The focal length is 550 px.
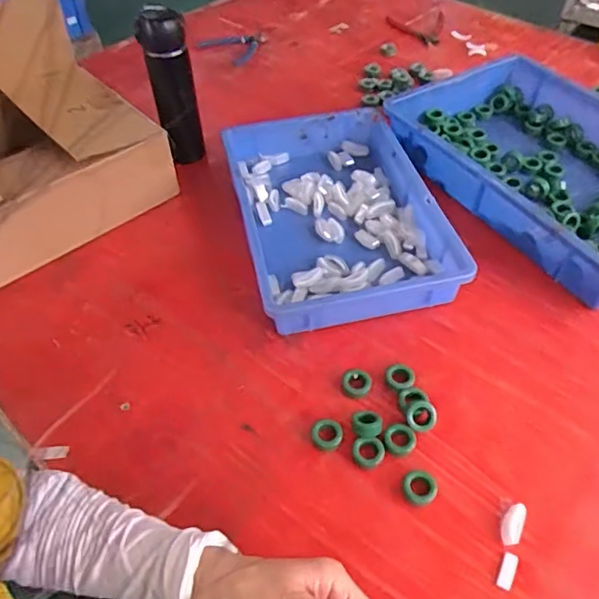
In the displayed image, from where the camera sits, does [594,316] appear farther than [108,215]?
No

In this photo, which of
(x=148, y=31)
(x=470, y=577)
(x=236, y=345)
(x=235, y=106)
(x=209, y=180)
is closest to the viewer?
(x=470, y=577)

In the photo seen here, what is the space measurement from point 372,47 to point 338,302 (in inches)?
27.33

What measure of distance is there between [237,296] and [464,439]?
306 millimetres

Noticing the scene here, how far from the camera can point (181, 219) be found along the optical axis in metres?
0.792

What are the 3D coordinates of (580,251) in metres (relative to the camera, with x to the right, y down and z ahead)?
(0.315, -0.054, 0.612)

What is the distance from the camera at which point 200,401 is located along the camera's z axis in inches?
22.98

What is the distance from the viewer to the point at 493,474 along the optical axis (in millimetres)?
520

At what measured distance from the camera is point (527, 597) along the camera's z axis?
45.2 centimetres

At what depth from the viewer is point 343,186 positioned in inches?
30.59

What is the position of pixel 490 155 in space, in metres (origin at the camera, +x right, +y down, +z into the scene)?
(0.286, -0.214, 0.817)

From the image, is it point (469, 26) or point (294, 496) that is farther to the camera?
point (469, 26)

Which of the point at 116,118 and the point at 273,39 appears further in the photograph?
the point at 273,39

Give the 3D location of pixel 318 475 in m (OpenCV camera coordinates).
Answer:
(0.018, 0.168, 0.524)

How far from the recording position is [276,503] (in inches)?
20.10

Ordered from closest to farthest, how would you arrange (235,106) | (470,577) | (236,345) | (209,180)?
(470,577), (236,345), (209,180), (235,106)

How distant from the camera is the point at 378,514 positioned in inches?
19.59

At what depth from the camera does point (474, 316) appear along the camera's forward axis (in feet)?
2.124

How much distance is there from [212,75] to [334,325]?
25.70 inches

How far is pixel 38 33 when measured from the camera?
28.11 inches

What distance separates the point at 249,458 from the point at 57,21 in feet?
2.021

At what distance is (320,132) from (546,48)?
565 mm

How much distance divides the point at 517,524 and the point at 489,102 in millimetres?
684
